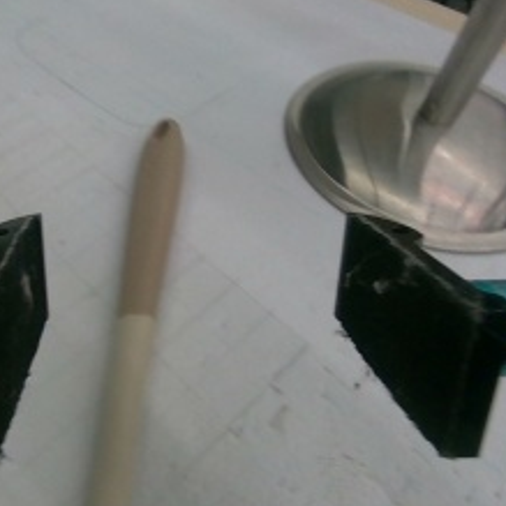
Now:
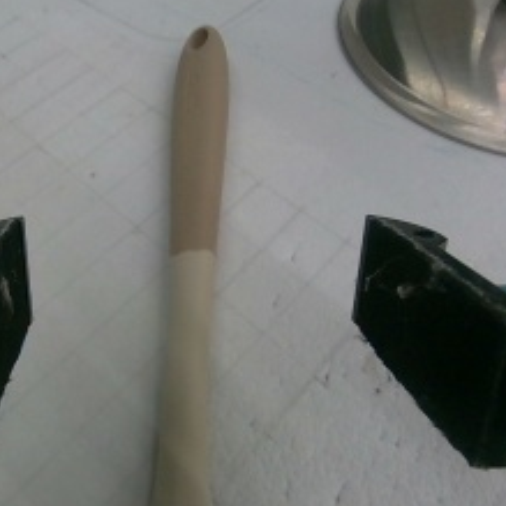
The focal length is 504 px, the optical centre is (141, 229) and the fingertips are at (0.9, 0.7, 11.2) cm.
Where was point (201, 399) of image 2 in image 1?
[130, 442]
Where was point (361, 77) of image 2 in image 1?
[300, 170]
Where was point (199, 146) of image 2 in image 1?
[151, 224]
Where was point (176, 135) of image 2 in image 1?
[134, 212]
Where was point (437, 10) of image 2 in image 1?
[374, 116]
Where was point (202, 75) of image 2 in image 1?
[159, 162]
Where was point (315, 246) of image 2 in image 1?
[243, 315]
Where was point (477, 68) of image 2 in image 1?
[403, 169]
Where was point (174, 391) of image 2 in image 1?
[107, 437]
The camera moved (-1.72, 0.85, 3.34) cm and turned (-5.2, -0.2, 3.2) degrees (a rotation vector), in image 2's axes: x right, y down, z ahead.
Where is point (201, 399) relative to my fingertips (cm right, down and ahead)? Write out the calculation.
In image 1: (130, 442)
Lens distortion: small
Without the rotation = (130, 442) rotated by (5.2, 0.2, -3.2) degrees = (142, 390)
Shift in x = 142 - 201 = -59 px
Pixels from centre = 142 - 141 = 1 px
Depth = (focal length × move right - pixels from centre × move ahead) / shift = (504 × (-1.72) - 1 × 3.34) / (-59) = (-866.88 - 3.34) / (-59) = -870.22 / (-59) = 14.7 cm
Right of the camera = (x - centre x) × depth / focal length = (201 - 141) × 14.7 / 504 = 1.8 cm
Down from the camera = (y - centre y) × depth / focal length = (399 - 229) × 14.7 / 504 = 5.0 cm
Offset = (right, down, depth) - fingertips = (1.8, 5.0, 14.7) - (0.9, 0.7, 11.2) = (0.9, 4.3, 3.5) cm
Between the fingers? no
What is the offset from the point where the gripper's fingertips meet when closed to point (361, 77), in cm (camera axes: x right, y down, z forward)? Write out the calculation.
In image 1: (300, 170)
Lens distortion: small
Without the rotation = (300, 170) rotated by (5.2, 0.2, -3.2) degrees = (300, 114)
Shift in x = 300 - 361 = -61 px
Pixels from centre = 300 - 141 = 159 px
Depth = (focal length × move right - pixels from centre × move ahead) / shift = (504 × (-1.72) - 159 × 3.34) / (-61) = (-866.88 - 531.06) / (-61) = -1397.94 / (-61) = 22.9 cm
Right of the camera = (x - centre x) × depth / focal length = (361 - 141) × 22.9 / 504 = 10.0 cm
Down from the camera = (y - centre y) × depth / focal length = (77 - 229) × 22.9 / 504 = -6.9 cm
Offset = (right, down, depth) - fingertips = (10.0, -6.9, 22.9) - (0.9, 0.7, 11.2) = (9.1, -7.6, 11.7) cm
Between the fingers? no
